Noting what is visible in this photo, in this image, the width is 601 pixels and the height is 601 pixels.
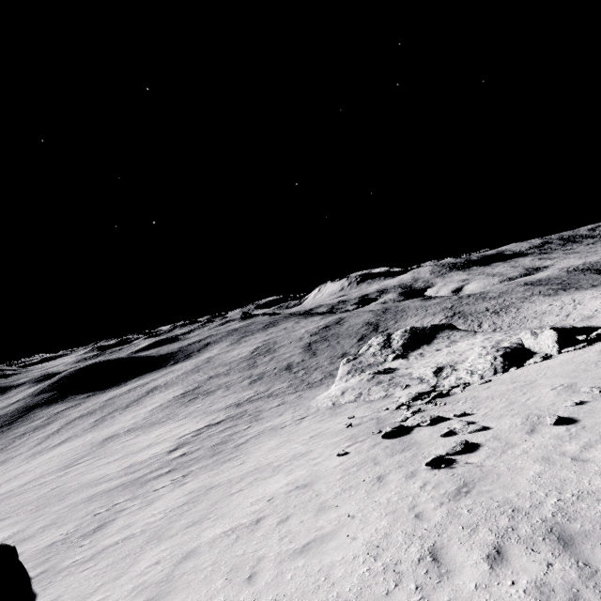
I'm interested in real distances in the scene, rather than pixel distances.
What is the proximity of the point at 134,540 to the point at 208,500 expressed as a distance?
9.40 ft

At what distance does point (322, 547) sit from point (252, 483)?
24.2 feet

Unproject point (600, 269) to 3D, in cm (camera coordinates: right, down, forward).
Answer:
(7919, -806, 7931)

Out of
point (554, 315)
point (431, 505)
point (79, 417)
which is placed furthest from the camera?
point (79, 417)

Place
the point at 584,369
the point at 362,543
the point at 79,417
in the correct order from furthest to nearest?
the point at 79,417
the point at 584,369
the point at 362,543

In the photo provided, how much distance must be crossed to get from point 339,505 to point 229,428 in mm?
23534

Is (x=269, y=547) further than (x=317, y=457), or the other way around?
(x=317, y=457)

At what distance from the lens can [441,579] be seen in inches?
202

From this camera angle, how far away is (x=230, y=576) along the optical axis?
721 centimetres

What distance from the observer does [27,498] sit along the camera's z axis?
2470 cm

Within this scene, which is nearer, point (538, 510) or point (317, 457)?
point (538, 510)

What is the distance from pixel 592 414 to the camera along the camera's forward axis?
9367 millimetres

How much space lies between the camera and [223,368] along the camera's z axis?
79250 millimetres

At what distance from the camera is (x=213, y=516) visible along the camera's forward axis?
11125 mm

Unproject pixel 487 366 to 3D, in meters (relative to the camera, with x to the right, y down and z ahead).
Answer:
(14.03, 4.96, 22.50)

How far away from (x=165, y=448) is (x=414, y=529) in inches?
1109

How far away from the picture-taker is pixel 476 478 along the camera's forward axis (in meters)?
7.95

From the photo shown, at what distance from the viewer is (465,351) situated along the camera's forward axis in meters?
31.0

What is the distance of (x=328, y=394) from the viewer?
32.4 metres

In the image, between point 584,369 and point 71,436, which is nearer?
point 584,369

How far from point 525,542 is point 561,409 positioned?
7.25 metres

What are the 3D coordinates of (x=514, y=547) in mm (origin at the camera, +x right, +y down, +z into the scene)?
(3777, 4375, 5312)

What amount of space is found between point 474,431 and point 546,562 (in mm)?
6755
